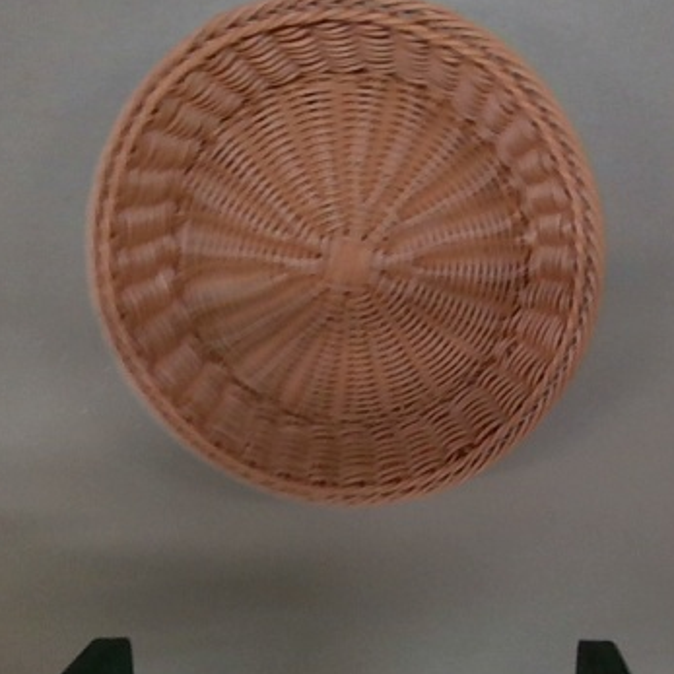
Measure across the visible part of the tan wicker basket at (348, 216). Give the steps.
True span ≈ 28.7 cm
Opposite edges: (92, 244), (603, 244)
Apparent span = 603 − 92 = 511 px
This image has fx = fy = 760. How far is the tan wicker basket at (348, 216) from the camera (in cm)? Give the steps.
Depth = focal length × true span ÷ apparent span = 760 × 28.7 ÷ 511 = 42.7 cm
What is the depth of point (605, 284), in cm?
49.3
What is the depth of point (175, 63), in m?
0.39
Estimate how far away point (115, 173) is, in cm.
40.9
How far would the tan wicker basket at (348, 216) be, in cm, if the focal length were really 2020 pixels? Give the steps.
Depth = focal length × true span ÷ apparent span = 2020 × 28.7 ÷ 511 = 113.5 cm
